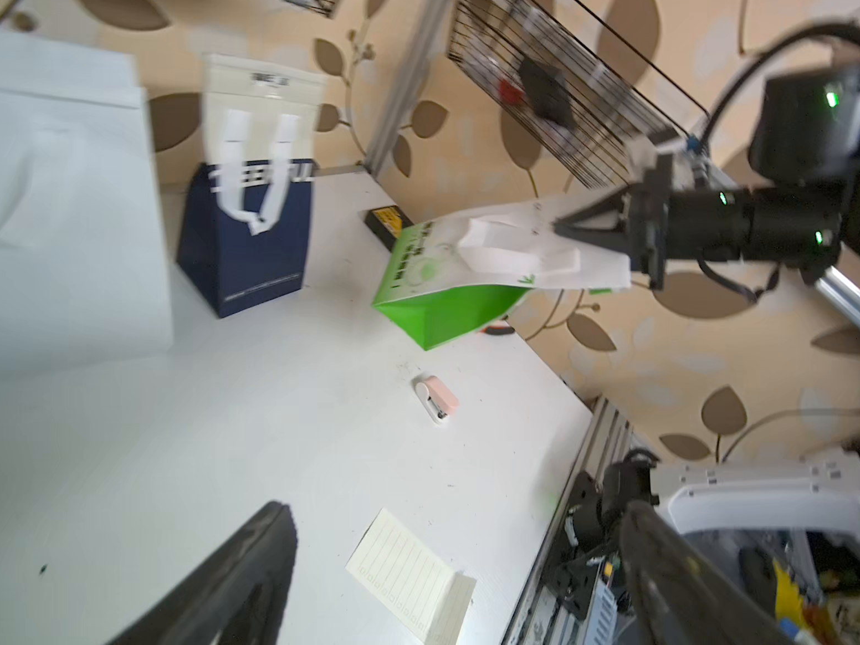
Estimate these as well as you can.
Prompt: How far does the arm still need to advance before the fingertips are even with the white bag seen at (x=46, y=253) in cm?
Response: about 22.8 centimeters

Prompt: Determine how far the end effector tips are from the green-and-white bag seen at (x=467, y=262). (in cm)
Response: about 29.0 centimeters

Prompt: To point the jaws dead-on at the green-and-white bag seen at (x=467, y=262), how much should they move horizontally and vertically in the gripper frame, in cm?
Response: right 1.1 centimeters / down 3.8 centimeters

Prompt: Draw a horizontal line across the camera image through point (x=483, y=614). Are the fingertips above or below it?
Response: above

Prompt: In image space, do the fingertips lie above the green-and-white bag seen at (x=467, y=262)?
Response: no

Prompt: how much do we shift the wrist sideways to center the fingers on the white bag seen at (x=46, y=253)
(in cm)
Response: left 33.5 centimeters

